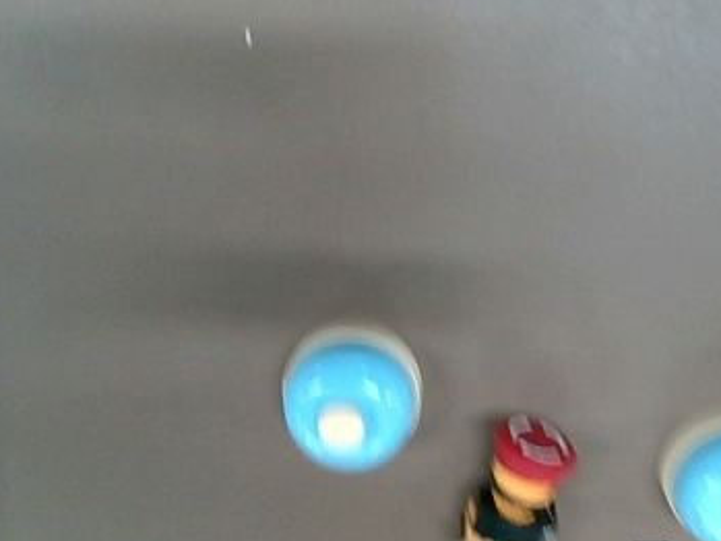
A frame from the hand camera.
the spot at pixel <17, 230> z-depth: 38.3 centimetres
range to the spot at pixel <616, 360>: 36.0 centimetres
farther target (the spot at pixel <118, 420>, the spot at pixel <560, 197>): the spot at pixel <118, 420>
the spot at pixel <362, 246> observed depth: 36.2 centimetres
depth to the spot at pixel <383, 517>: 40.0 centimetres
